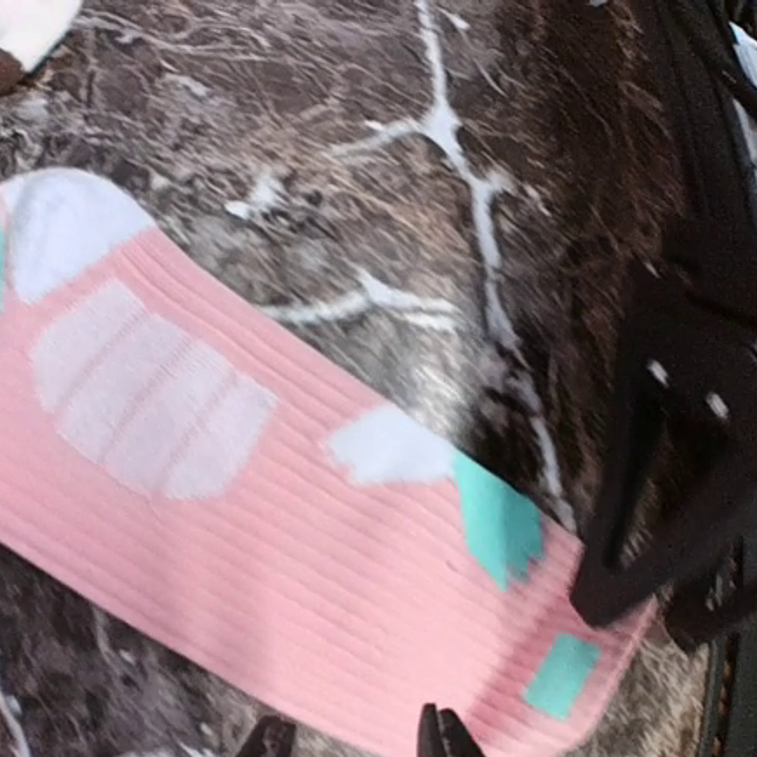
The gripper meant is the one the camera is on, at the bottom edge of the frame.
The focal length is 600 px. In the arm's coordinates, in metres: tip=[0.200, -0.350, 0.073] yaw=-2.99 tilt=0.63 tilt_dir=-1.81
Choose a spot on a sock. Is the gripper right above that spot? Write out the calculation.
Sock: at (134, 430)
Where the gripper would land: (302, 664)
Error right in the image ≈ -0.042 m
Error up in the image ≈ 0.059 m
Image right, in the arm's axes = (cos(yaw), sin(yaw)) = (cos(-2.99), sin(-2.99)) = (-0.989, -0.151)
Image up, in the arm's axes = (-sin(yaw), cos(yaw)) = (0.151, -0.989)
Move = error right · image right + error up · image up = -0.042 · (-0.989, -0.151) + 0.059 · (0.151, -0.989) = (0.050, -0.052) m
New position = tip + move = (0.200, -0.350) + (0.050, -0.052) = (0.250, -0.402) m
Distance to move = √(0.050² + (-0.052)²) = 0.072 m
Lined up (within 0.02 m)? 0.072 ≥ 0.02, so no
